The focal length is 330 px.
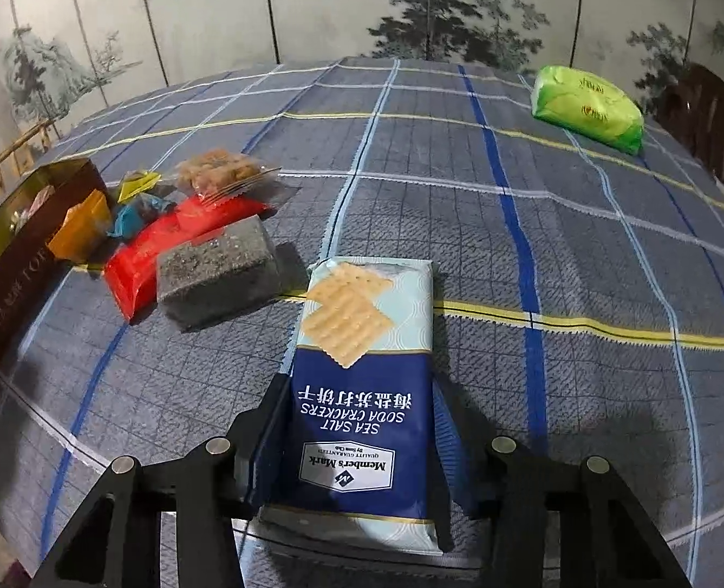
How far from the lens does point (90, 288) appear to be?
0.564 ft

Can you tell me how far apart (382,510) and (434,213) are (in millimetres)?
161

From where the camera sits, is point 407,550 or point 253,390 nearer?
point 407,550

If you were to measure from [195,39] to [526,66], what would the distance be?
1135 millimetres

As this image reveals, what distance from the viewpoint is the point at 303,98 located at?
33.8 cm

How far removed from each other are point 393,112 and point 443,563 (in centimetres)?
34.5

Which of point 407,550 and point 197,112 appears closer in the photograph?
point 407,550

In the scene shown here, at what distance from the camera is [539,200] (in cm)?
20.2

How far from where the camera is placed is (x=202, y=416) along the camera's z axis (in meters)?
0.12

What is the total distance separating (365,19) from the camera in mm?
751

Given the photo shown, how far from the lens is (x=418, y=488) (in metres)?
0.09

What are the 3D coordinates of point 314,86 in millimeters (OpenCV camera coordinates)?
(-61, -269, 370)

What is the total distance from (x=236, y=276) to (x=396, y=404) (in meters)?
0.09

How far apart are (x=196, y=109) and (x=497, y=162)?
392mm

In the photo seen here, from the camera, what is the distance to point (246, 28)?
80.1cm

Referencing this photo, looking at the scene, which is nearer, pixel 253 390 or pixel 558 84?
pixel 253 390

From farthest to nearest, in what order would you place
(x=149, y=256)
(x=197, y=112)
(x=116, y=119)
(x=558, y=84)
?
(x=116, y=119), (x=197, y=112), (x=558, y=84), (x=149, y=256)

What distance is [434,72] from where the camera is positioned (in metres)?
0.40

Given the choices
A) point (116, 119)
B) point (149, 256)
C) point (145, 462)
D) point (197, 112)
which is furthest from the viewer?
point (116, 119)

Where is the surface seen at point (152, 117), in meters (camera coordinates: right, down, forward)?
(-0.324, -0.275, 0.389)

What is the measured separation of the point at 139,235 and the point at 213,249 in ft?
0.27

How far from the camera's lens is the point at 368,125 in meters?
0.28

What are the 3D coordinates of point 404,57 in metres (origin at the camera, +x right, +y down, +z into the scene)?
(0.134, -0.730, 0.836)
